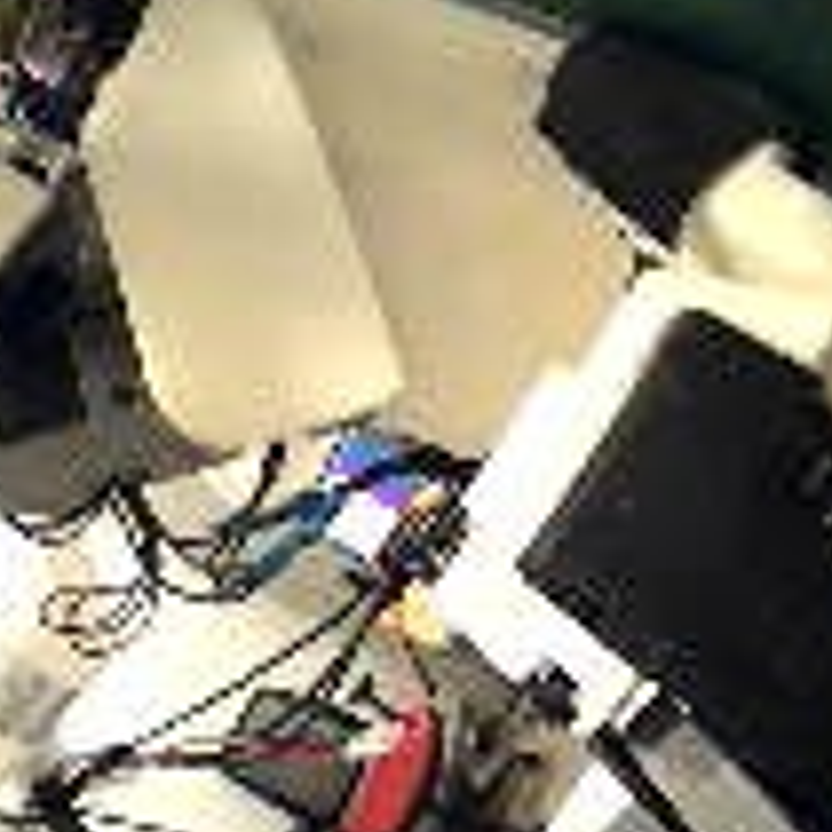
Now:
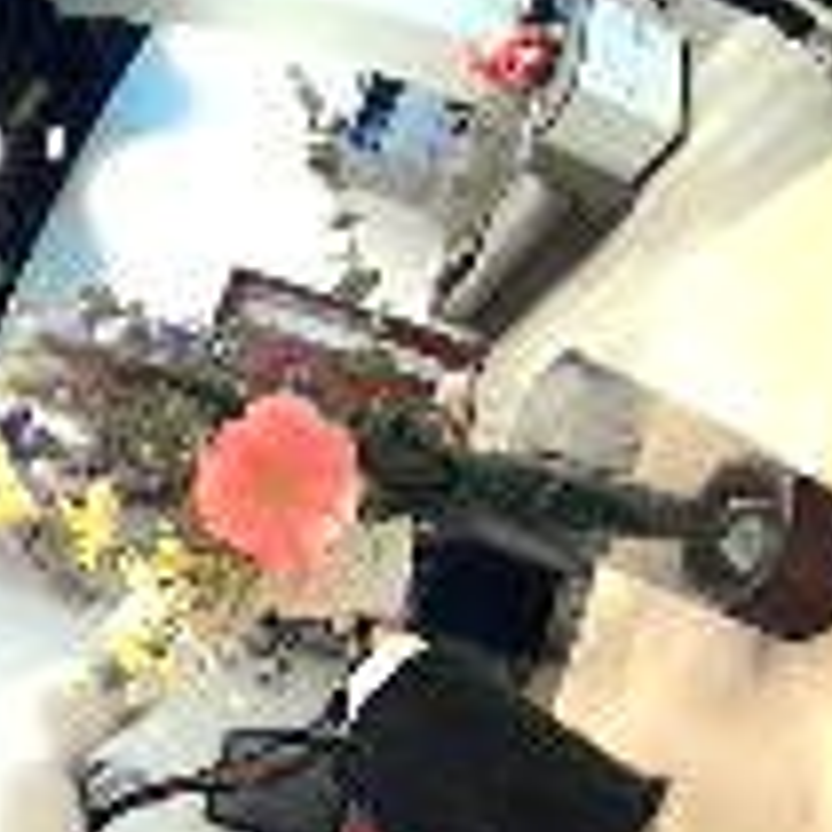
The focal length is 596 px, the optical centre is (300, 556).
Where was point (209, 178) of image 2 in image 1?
hidden
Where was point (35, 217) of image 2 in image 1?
hidden
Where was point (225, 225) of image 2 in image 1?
hidden
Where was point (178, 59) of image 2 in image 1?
hidden
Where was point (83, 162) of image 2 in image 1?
hidden
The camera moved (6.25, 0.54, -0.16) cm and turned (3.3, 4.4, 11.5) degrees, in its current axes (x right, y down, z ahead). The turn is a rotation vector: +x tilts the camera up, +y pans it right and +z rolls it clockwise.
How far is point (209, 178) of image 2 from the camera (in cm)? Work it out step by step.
Same point in image 1: hidden, so can't triangulate
Depth by eye ≈ 405.4 cm
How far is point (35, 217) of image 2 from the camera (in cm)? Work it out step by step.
Same point in image 1: hidden, so can't triangulate
Depth by eye ≈ 401.5 cm
